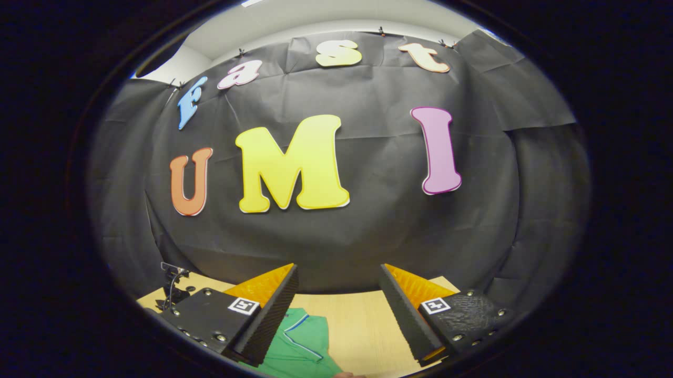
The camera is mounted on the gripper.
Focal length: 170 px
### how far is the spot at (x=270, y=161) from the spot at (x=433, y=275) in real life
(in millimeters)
Taking depth into account, the spot at (x=433, y=275) and the spot at (x=270, y=161) are 754 mm apart.

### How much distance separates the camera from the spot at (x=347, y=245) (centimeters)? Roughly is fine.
The distance between the lens and the spot at (x=347, y=245) is 49 cm.

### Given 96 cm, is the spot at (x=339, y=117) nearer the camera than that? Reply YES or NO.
YES

